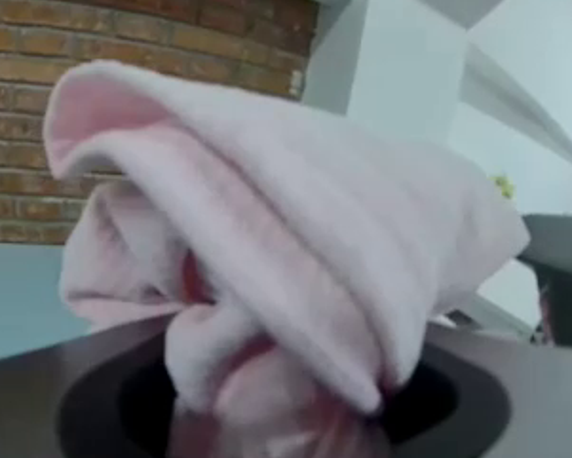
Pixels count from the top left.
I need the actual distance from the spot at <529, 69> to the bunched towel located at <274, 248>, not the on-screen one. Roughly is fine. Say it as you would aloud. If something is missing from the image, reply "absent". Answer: one hundred seventy centimetres
